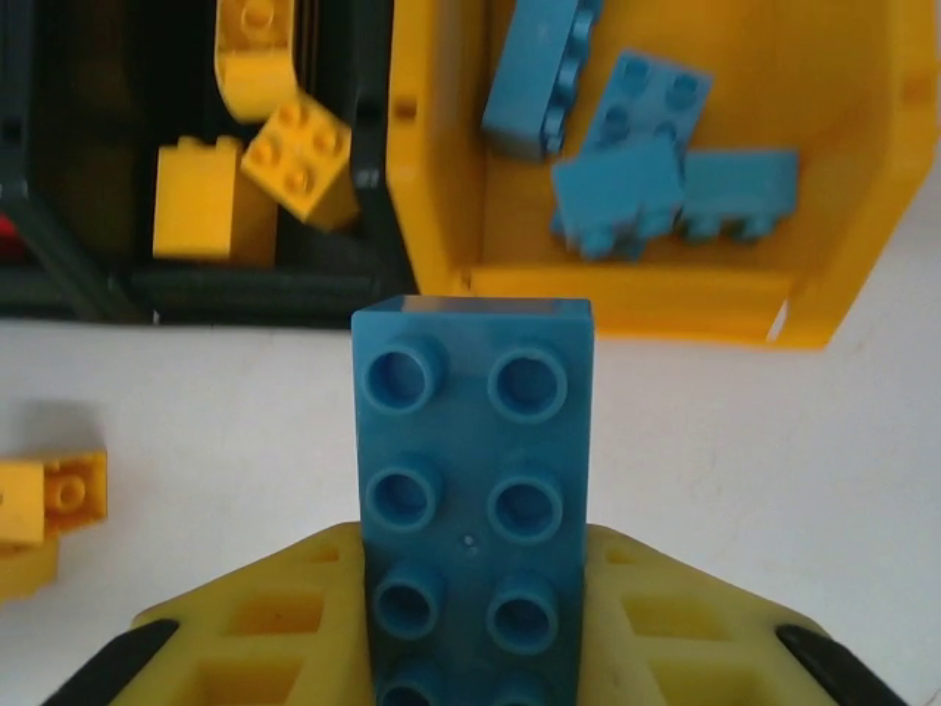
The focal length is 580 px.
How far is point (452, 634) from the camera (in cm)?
7.8
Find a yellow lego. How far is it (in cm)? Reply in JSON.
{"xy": [213, 214], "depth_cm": 20.4}
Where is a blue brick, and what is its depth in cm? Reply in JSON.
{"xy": [475, 386], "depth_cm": 7.2}
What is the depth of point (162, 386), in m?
0.25
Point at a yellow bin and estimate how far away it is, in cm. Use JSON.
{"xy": [831, 80], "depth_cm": 14.9}
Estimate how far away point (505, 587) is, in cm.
7.4
